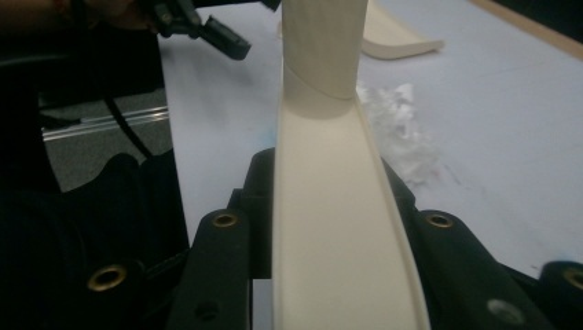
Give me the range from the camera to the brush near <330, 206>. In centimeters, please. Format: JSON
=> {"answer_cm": 7.6}
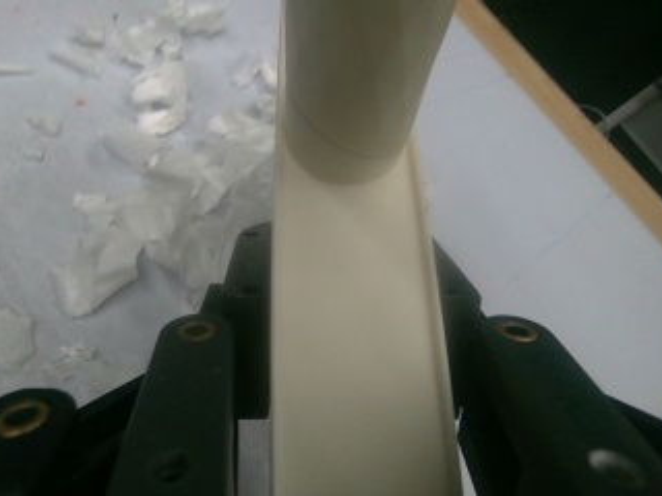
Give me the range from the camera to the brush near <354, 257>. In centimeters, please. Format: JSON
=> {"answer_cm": 8.4}
